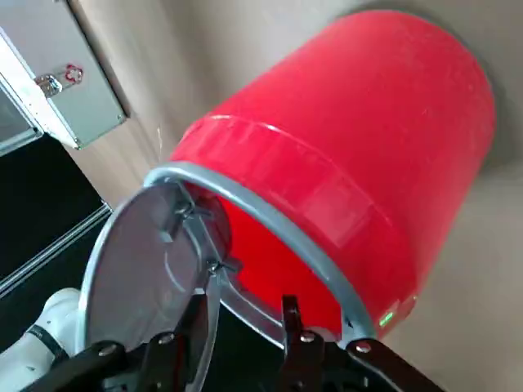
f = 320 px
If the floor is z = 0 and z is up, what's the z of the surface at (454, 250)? 0 mm
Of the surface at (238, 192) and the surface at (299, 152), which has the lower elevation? The surface at (299, 152)
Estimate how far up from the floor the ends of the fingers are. 224 mm
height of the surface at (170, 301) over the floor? 241 mm
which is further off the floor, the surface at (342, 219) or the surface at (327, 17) The surface at (342, 219)
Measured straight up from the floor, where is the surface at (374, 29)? 44 mm
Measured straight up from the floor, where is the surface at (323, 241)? 194 mm
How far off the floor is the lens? 263 mm
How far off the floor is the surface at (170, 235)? 219 mm
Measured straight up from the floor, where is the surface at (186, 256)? 216 mm
